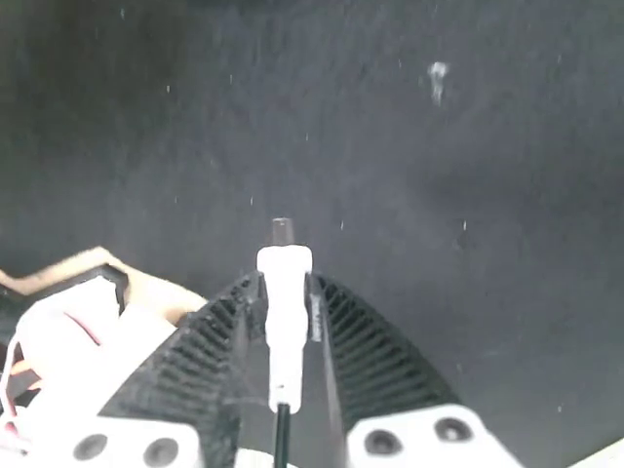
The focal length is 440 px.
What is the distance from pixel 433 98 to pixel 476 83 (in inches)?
0.70

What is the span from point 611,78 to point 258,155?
0.149 metres

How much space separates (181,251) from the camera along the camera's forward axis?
0.226 metres

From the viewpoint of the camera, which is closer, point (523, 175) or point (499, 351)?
point (523, 175)

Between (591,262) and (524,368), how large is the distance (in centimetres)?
7.2

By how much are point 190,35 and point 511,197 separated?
15.7cm

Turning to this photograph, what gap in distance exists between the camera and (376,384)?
0.088m

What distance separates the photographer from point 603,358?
0.244 meters

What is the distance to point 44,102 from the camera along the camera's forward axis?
19.5 cm

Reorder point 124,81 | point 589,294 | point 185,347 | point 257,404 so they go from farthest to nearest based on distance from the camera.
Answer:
point 257,404
point 589,294
point 124,81
point 185,347

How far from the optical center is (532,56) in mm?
177

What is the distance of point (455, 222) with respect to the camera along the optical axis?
21.1 cm

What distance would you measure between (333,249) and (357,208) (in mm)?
25

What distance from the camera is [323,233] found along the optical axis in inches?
8.54

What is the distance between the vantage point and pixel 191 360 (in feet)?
0.314

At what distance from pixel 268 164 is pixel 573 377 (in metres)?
0.209

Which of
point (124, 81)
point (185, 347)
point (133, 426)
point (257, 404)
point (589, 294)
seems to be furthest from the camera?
point (257, 404)

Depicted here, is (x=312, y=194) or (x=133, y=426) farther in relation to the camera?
(x=312, y=194)

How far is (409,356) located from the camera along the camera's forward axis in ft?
0.315

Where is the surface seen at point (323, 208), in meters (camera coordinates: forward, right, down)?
(0.211, 0.008, -0.009)

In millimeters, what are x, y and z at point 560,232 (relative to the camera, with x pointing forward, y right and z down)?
(211, 120, 2)

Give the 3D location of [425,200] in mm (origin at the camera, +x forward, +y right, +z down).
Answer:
(207, 56, -13)

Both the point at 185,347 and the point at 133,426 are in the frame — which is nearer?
the point at 133,426
